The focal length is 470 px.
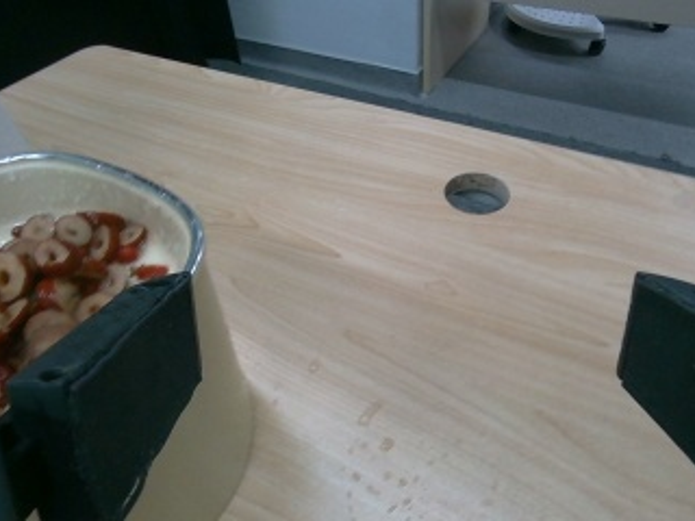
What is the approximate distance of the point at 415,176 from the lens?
0.384 m

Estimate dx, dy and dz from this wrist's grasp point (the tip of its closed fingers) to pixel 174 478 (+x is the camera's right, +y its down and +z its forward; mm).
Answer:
(-80, 78, 73)

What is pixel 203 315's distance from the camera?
170 millimetres

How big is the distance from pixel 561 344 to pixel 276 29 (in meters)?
1.752

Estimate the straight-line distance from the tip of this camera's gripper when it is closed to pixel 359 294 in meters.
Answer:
0.197

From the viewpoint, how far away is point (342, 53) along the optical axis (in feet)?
5.447

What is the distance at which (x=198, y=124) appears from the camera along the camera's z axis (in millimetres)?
467

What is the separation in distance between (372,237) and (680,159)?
1326 mm

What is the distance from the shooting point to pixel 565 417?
0.241 metres

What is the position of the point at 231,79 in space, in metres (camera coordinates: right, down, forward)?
(-0.127, -0.200, 0.525)

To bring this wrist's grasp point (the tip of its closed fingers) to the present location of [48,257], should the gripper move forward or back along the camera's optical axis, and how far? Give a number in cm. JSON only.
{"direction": "forward", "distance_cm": 5.8}

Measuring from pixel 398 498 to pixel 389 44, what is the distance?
1561 mm

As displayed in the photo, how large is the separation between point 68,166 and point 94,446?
0.600 feet

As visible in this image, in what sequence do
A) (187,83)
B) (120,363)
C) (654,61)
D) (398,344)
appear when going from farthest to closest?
(654,61), (187,83), (398,344), (120,363)

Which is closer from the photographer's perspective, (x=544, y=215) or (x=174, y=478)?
(x=174, y=478)

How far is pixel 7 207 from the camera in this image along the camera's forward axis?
0.705 feet

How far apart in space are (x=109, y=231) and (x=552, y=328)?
0.240m

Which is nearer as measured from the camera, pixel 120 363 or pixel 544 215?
pixel 120 363

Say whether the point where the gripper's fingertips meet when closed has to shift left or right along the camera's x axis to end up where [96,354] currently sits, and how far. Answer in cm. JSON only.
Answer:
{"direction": "left", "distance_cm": 4.7}

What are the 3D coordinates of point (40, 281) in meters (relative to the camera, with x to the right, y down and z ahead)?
(-0.110, 0.007, 0.173)

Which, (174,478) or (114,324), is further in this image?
(174,478)

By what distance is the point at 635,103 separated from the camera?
146.3 centimetres

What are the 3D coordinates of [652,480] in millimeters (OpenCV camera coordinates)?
(146, 105, 217)

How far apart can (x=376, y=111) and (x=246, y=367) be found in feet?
0.937

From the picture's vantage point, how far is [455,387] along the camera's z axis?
25.8 cm

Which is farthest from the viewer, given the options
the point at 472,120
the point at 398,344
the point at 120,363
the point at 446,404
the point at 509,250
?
the point at 472,120

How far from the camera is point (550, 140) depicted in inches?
54.38
